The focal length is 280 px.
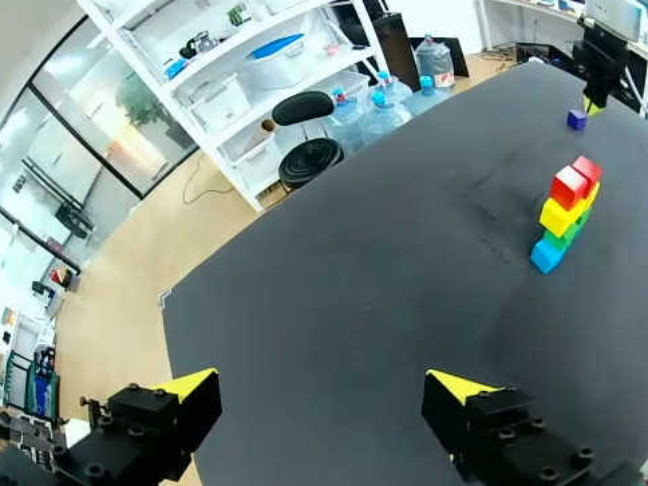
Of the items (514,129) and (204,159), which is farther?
(204,159)

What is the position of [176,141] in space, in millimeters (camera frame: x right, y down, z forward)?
(-1638, -1181, 2710)

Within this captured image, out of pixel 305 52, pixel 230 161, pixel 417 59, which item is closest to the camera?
pixel 305 52

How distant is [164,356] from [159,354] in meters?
0.052

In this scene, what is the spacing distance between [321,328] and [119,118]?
315.5 cm

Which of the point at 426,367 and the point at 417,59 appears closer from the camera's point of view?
the point at 426,367

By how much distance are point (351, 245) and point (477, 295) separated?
18.3 cm

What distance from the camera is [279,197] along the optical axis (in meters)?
1.733

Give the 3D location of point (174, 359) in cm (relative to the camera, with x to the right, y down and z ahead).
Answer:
(-25.2, 19.1, 39.6)

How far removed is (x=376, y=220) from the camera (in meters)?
0.403

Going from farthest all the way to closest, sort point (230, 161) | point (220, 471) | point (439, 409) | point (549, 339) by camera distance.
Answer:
1. point (230, 161)
2. point (220, 471)
3. point (549, 339)
4. point (439, 409)

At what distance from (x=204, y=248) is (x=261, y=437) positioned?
169.4cm

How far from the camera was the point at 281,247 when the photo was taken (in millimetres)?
442

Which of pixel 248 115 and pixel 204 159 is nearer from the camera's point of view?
pixel 248 115

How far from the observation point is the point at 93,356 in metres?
1.692

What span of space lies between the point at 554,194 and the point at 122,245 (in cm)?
327.0

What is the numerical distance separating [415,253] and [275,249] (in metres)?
0.218

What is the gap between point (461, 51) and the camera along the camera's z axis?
1.610 metres

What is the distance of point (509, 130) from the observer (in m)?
0.410

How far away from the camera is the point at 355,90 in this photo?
1.510 m

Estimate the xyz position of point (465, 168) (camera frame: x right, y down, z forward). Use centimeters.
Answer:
(22.3, -12.4, 39.8)

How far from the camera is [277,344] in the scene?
347 millimetres

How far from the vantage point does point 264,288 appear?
0.409 metres
